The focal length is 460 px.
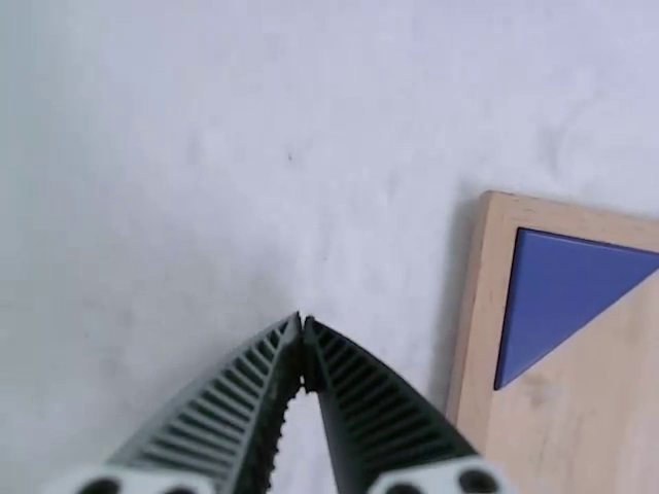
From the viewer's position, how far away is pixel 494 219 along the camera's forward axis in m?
0.137

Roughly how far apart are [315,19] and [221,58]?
0.031 metres

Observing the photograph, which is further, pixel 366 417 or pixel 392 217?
pixel 392 217

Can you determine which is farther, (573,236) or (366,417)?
(573,236)

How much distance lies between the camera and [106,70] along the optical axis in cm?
14.1

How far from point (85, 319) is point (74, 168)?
0.149ft

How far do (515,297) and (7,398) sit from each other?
6.00 inches

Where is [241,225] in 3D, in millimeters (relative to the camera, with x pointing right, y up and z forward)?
(-27, 7, 142)

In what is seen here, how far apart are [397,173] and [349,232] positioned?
0.94 inches

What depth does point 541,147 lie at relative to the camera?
148mm

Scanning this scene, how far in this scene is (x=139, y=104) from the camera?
141 millimetres

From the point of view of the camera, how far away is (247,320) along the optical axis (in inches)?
5.57

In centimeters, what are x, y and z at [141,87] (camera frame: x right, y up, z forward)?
(-5.7, 4.8, 14.1)

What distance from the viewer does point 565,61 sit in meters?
0.149

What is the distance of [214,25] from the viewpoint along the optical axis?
0.470 ft

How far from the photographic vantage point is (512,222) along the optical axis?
138 millimetres

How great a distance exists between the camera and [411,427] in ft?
0.286

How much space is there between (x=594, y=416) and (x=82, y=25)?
198mm

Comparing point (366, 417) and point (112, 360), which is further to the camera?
point (112, 360)

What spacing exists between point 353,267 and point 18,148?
107 mm

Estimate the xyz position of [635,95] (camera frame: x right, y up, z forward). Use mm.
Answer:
(99, 49, 150)
